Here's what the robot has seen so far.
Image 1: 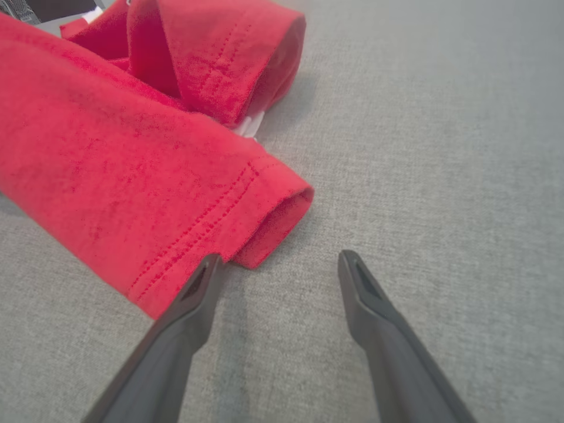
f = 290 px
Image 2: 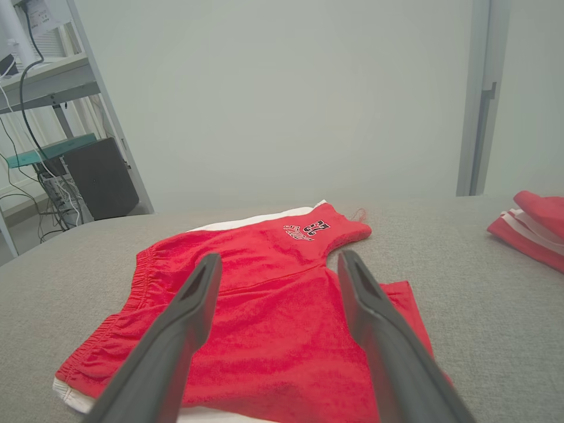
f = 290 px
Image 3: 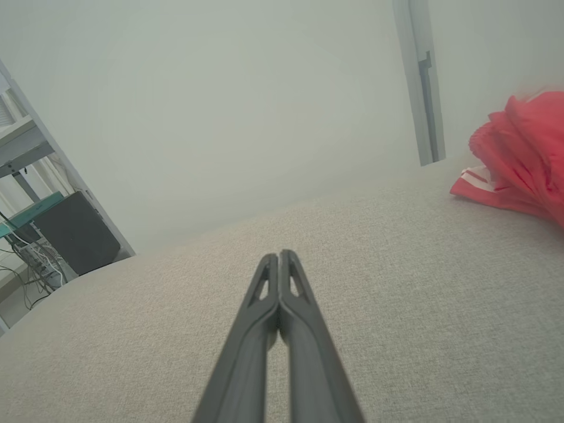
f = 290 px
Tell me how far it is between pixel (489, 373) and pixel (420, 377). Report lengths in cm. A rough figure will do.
4 centimeters
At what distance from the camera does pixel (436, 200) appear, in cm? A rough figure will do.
37 centimeters
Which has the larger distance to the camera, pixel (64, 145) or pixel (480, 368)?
pixel (64, 145)
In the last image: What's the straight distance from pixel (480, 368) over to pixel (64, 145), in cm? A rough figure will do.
108 centimeters
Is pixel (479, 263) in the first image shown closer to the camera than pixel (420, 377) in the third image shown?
yes
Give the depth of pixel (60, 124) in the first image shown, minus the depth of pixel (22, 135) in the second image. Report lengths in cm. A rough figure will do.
-181 centimeters
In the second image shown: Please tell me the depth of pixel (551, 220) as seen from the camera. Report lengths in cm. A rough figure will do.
27 centimeters
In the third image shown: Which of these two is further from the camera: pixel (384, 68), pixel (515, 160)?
pixel (384, 68)
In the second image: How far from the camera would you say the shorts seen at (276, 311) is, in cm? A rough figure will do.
27 centimeters
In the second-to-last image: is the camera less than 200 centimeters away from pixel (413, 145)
yes
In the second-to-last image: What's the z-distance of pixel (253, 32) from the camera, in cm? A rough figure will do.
73 centimeters
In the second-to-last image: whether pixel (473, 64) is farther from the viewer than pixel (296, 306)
yes
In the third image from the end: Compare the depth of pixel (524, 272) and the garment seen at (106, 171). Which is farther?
the garment seen at (106, 171)
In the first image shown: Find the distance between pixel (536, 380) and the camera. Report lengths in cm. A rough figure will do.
8 centimeters
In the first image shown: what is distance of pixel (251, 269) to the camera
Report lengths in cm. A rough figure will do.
13 centimeters
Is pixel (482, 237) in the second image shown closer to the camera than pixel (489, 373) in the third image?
no
